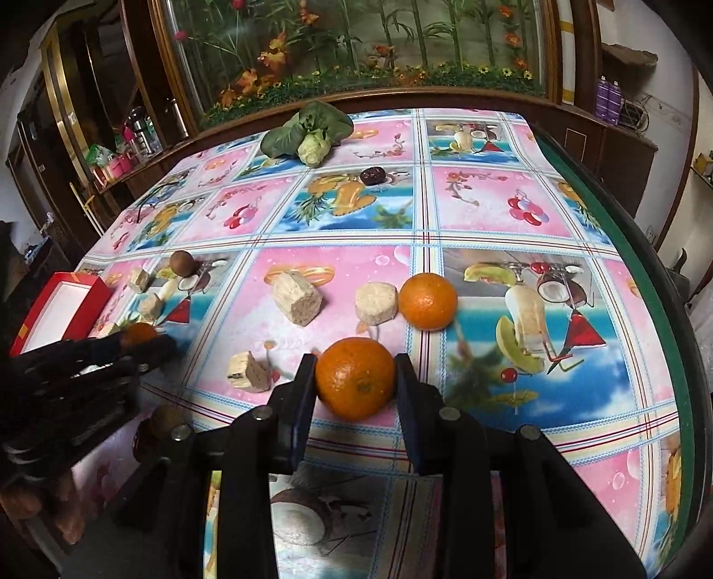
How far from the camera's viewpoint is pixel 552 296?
0.144m

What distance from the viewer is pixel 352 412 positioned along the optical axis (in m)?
0.103

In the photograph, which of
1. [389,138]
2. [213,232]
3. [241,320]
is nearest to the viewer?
[241,320]

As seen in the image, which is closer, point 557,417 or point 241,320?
point 557,417

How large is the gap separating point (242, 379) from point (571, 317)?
0.631 ft

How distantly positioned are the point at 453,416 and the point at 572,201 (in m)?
0.277

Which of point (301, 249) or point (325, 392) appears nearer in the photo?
point (325, 392)

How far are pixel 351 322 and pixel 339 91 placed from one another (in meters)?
1.214

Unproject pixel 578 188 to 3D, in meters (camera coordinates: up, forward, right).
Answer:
(0.125, 0.225, 0.267)

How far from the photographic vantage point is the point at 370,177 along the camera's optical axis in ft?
0.862

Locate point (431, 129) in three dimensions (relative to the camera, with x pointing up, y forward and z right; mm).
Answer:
(244, 343, 116)

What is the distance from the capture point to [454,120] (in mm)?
345

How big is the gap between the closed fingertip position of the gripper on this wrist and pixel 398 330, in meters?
0.036

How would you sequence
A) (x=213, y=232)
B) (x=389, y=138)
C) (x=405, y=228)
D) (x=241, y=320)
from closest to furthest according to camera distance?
1. (x=241, y=320)
2. (x=405, y=228)
3. (x=213, y=232)
4. (x=389, y=138)

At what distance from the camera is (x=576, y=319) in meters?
0.129

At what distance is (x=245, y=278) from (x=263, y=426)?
0.496 ft

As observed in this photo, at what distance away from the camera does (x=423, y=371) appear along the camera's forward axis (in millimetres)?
132

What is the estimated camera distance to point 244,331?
0.551 ft

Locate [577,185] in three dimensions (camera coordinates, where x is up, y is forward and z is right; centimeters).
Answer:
(13.2, 23.1, 27.3)

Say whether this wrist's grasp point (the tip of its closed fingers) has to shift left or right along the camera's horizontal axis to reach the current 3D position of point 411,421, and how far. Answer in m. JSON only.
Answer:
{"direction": "right", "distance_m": 0.017}

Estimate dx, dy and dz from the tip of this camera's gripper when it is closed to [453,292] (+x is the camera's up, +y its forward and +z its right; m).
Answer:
(0.037, 0.005, 0.050)

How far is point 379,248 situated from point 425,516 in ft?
0.564

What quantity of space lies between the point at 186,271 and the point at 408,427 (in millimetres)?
220

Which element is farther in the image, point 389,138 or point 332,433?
point 389,138

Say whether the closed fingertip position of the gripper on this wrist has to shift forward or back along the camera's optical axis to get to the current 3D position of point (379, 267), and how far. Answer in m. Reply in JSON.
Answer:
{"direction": "forward", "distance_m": 0.056}

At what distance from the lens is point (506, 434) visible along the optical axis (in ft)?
0.227

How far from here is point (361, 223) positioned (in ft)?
0.735
